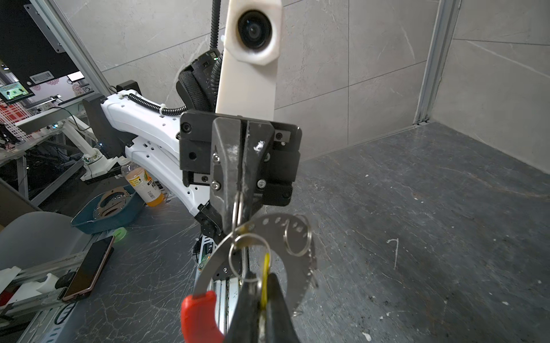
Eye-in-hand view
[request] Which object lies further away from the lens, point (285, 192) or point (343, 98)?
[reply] Point (343, 98) sits farther back.
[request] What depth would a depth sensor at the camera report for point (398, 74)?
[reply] Looks like 663 millimetres.
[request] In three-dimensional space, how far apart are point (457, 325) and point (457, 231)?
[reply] Estimated: 176 millimetres.
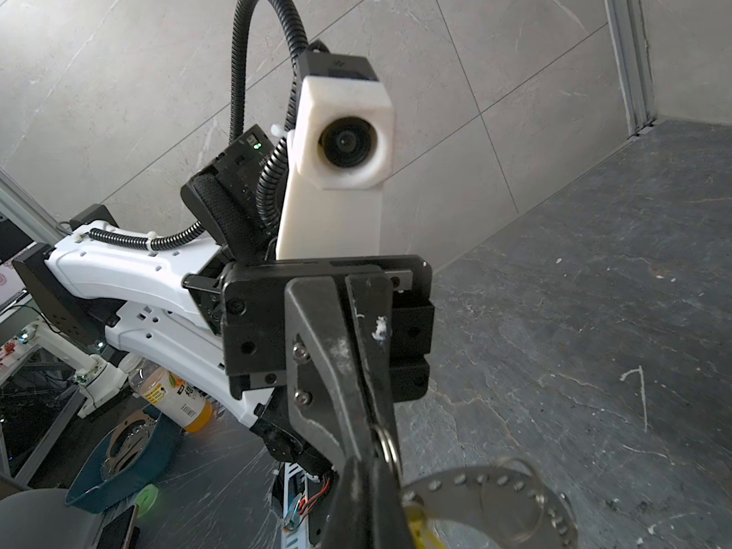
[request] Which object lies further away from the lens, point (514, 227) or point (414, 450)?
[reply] Point (514, 227) sits farther back.
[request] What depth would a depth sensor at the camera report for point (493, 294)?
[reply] Looks like 586 millimetres.
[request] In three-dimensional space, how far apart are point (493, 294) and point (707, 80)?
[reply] Estimated: 474 millimetres.
